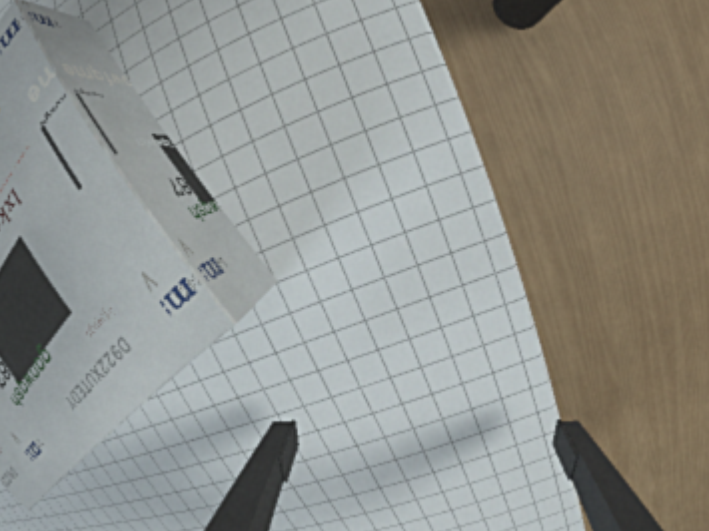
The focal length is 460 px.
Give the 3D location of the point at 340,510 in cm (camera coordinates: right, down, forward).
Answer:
(-1.0, 12.4, 21.0)

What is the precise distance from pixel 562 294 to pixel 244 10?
29.82 inches

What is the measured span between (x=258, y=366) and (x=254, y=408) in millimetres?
22

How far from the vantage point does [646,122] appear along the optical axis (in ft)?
2.235

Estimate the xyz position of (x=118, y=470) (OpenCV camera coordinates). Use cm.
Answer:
(-13.9, 11.2, 22.1)

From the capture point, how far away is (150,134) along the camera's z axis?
0.530 ft

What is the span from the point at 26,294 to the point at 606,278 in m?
0.848

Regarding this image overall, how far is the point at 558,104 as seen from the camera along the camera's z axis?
0.697 meters

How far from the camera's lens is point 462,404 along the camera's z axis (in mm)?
189

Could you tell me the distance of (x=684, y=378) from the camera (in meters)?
0.780

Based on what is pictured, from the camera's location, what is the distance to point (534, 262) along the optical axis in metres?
0.764

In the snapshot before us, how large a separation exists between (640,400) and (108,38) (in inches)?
40.36

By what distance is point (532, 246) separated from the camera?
0.758m

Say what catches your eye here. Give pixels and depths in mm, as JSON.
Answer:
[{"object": "box", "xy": [58, 252], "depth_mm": 137}]

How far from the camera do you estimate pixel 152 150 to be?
15.6cm
